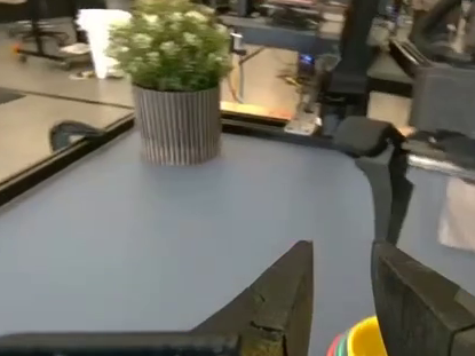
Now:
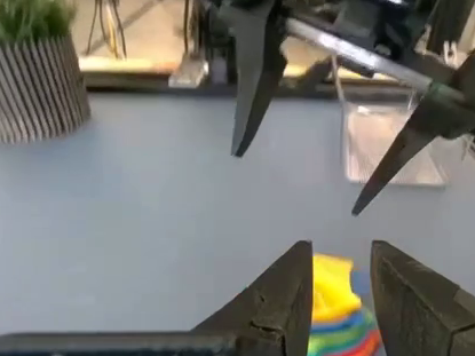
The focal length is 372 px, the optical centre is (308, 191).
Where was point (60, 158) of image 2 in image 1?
[195, 184]
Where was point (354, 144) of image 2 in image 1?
[447, 210]
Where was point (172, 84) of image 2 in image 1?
[287, 131]
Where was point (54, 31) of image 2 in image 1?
[211, 84]
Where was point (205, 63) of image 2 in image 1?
[318, 118]
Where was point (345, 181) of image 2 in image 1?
[436, 244]
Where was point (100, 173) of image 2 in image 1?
[225, 202]
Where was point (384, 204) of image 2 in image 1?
[472, 272]
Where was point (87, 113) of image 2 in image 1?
[218, 148]
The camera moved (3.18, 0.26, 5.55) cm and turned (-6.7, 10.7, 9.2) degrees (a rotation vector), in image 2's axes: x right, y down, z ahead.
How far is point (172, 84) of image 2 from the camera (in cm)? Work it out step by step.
Same point in image 1: (287, 131)
Lens distortion: small
With the camera's turn undone = (287, 131) rotated by (6.7, -10.7, -9.2) degrees = (201, 93)
Disparity in x = 201 - 172 = 29 px
Pixels from centre = 201 - 308 = -107 px
Depth = (focal length × move right - pixels from centre × move ahead) / disparity = (372 × 3.18 - (-107) × 5.55) / 29 = (1182.96 - (-593.85)) / 29 = 1776.81 / 29 = 61.3 cm
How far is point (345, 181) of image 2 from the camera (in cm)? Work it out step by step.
Same point in image 1: (436, 244)
Lens distortion: small
With the camera's turn undone = (436, 244) rotated by (6.7, -10.7, -9.2) degrees = (365, 184)
Disparity in x = 365 - 345 = 20 px
Pixels from centre = 365 - 308 = 57 px
Depth = (focal length × move right - pixels from centre × move ahead) / disparity = (372 × 3.18 - 57 × 5.55) / 20 = (1182.96 - 316.35) / 20 = 866.61 / 20 = 43.3 cm
